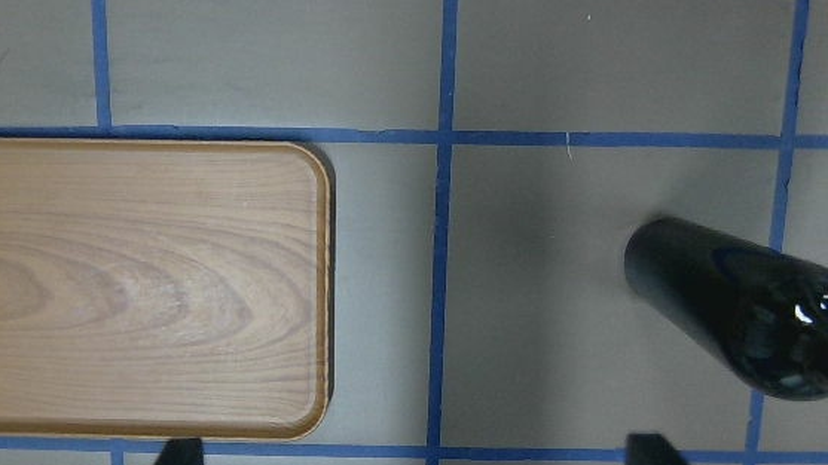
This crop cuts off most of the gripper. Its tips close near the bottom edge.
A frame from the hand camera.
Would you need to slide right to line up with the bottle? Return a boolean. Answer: True
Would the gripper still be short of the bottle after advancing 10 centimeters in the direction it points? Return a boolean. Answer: True
